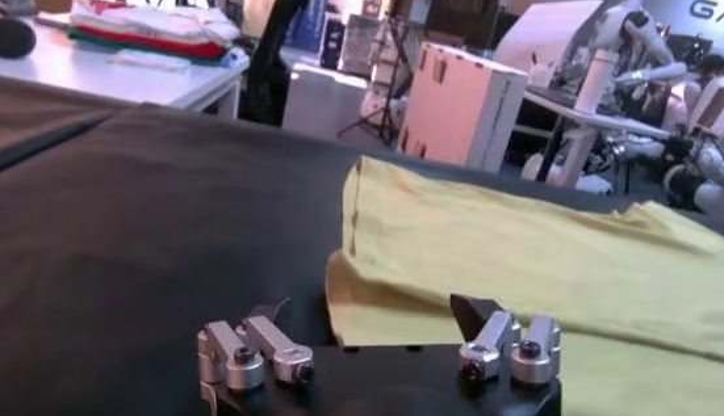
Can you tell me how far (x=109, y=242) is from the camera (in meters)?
0.283

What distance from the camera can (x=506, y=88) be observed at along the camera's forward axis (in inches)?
45.83

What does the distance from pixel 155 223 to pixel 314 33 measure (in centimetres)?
760.2

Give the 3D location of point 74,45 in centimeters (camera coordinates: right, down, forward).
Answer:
(-51.5, -29.1, 75.5)

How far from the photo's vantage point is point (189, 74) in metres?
0.769

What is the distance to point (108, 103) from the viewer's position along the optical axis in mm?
521

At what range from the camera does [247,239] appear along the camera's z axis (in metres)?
0.323

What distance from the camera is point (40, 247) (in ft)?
0.863

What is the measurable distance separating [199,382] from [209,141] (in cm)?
32.9

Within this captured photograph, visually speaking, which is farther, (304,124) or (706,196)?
(304,124)

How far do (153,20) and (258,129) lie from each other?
467 mm

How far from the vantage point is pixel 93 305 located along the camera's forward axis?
0.232 metres

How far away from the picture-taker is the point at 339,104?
4350mm

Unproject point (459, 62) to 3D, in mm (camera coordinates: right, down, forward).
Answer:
(304, -456, 1347)

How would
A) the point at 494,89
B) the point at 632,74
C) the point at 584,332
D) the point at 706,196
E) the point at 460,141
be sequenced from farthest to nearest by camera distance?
the point at 632,74, the point at 706,196, the point at 460,141, the point at 494,89, the point at 584,332

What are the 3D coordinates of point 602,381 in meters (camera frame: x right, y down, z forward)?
(0.147, 0.106, 0.264)

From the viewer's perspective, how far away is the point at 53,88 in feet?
1.728

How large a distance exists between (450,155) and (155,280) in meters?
1.185

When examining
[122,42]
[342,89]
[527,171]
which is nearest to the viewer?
[122,42]

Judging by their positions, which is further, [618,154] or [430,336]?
[618,154]

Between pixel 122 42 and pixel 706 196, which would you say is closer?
pixel 122 42

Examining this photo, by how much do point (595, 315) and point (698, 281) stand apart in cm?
18.3

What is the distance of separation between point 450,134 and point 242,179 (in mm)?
1058
